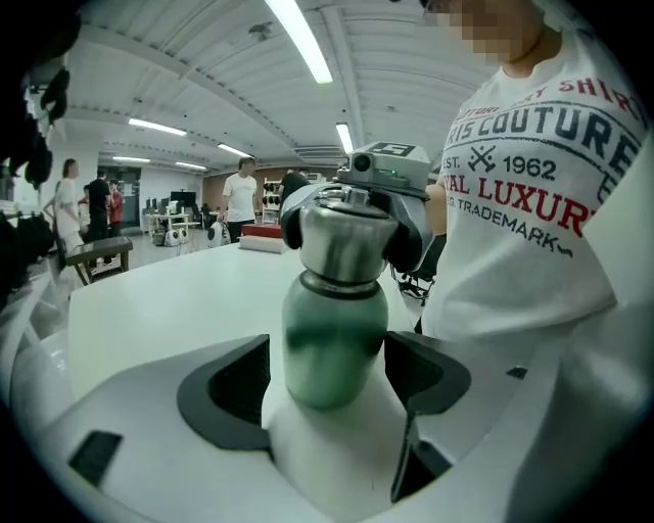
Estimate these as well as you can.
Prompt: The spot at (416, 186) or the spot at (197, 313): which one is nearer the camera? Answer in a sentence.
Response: That would be the spot at (416, 186).

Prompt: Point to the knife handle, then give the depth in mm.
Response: This photo doesn't show any knife handle.

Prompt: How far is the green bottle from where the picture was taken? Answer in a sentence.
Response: That's 65 mm.

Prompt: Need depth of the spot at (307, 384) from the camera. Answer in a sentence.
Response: That's 77 mm.

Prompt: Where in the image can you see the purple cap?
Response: This photo doesn't show any purple cap.

